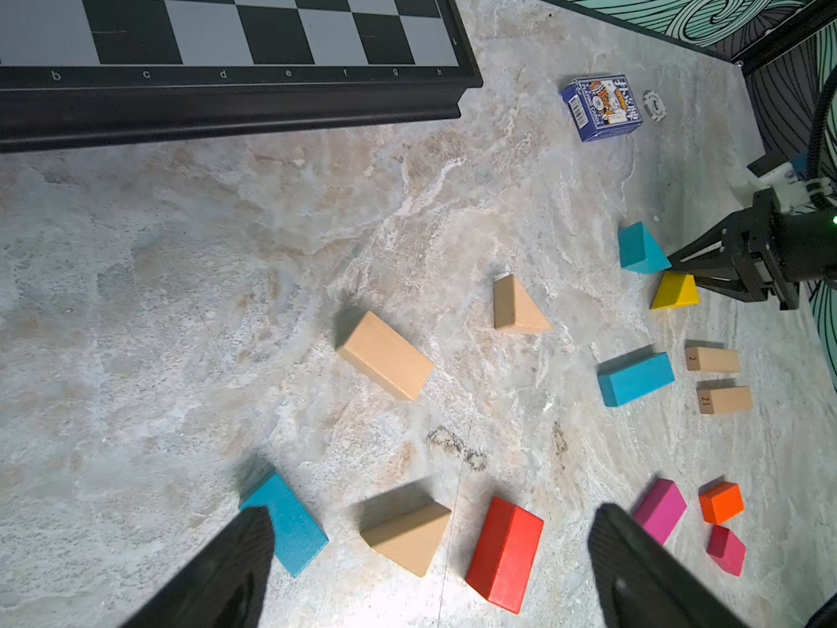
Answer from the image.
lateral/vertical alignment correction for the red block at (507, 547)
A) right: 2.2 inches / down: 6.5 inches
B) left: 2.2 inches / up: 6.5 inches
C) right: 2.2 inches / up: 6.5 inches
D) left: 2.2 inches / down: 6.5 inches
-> A) right: 2.2 inches / down: 6.5 inches
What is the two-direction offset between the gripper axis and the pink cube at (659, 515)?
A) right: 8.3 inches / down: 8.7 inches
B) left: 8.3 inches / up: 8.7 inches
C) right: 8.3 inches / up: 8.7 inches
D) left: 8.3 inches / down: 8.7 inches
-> A) right: 8.3 inches / down: 8.7 inches
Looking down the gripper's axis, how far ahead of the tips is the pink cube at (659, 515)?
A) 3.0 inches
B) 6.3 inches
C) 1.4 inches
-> B) 6.3 inches
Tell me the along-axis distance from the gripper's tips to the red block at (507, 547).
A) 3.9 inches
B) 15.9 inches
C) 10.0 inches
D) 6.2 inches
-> A) 3.9 inches
